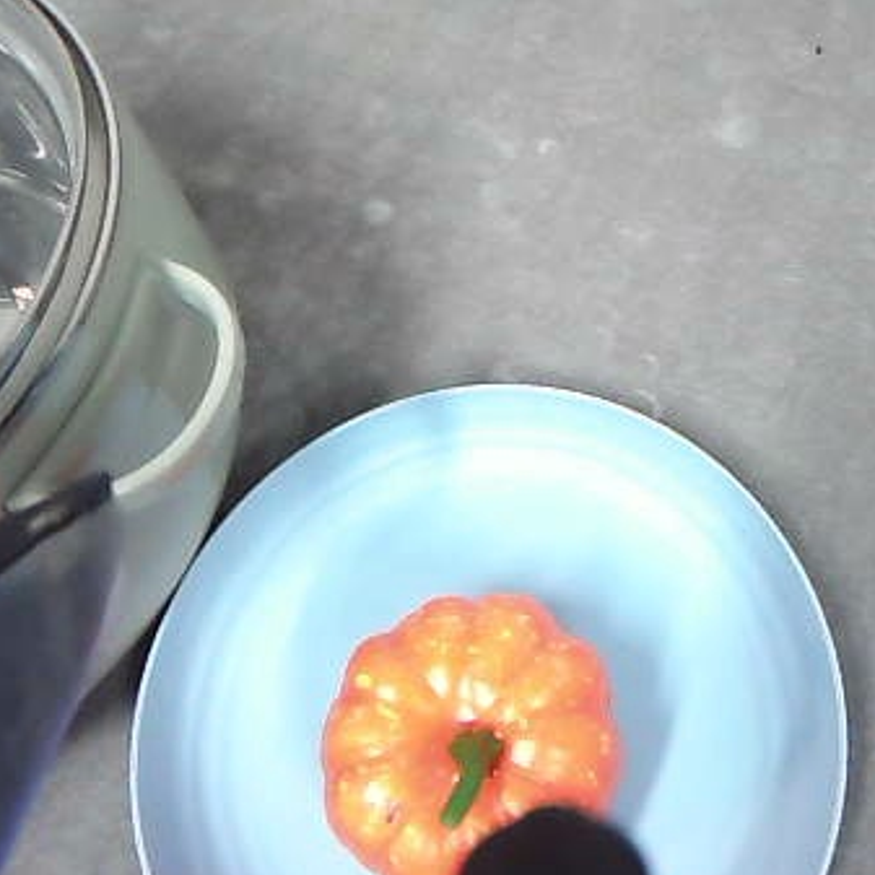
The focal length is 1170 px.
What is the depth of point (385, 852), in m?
0.286
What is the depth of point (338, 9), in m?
0.515
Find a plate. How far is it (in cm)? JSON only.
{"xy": [720, 621], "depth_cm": 35.7}
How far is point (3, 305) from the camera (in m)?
0.428
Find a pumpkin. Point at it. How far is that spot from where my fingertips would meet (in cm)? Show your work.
Where the fingertips would meet: at (533, 505), depth ~ 13.4 cm
Pumpkin: at (460, 702), depth ~ 29.8 cm
Forward = object depth - fingertip depth = 29.8 - 13.4 = 16.4 cm
Right of the fingertips ~ -1.9 cm
Down from the fingertips ~ 8.1 cm
Distance = sqrt(forward**2 + right**2 + down**2) = sqrt(16.4**2 + (-1.9)**2 + 8.1**2) = 18.4 cm
